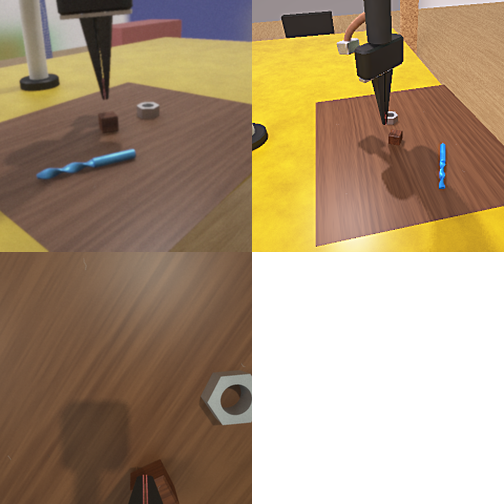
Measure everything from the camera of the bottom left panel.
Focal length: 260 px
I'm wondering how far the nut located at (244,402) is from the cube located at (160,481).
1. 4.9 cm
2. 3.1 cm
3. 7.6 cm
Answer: 3. 7.6 cm
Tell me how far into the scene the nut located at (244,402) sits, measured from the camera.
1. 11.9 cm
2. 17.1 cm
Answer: 2. 17.1 cm
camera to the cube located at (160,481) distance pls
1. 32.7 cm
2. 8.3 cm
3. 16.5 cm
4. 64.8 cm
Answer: 3. 16.5 cm
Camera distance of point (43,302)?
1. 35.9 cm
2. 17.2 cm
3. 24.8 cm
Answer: 2. 17.2 cm
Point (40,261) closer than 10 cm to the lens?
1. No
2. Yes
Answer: 1. No
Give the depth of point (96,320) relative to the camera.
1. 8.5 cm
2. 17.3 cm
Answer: 2. 17.3 cm
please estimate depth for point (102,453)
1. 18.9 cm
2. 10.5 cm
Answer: 1. 18.9 cm
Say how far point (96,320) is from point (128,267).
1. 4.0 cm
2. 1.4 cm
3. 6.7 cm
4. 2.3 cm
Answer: 1. 4.0 cm
